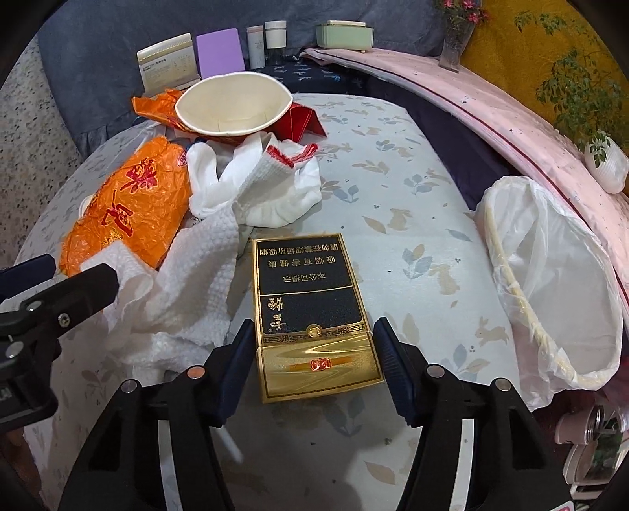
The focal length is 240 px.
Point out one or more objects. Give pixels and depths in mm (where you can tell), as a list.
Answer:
- gold-and-black box [310, 306]: 110 mm
- table [393, 188]: 192 mm
- lined bin [550, 283]
- paper towel [196, 287]: 113 mm

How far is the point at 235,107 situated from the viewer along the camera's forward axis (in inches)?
5.72

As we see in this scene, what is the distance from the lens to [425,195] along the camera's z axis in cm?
18.7

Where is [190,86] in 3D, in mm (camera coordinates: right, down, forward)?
(-403, -567, 543)

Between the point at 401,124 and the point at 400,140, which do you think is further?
the point at 401,124

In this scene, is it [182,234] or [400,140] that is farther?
[400,140]

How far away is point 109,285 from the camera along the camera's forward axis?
0.077m

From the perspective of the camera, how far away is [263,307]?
108 mm

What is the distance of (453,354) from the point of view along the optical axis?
11.6 cm

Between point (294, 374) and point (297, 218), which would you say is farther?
point (297, 218)

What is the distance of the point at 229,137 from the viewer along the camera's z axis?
15.4 centimetres

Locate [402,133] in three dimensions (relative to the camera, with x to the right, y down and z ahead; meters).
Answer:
(0.108, -0.164, 0.261)

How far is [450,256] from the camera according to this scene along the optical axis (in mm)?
150

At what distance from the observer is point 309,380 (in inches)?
3.59

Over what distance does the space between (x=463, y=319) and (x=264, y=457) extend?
0.440ft

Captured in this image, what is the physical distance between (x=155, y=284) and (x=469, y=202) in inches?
25.95

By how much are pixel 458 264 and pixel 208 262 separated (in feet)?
0.505
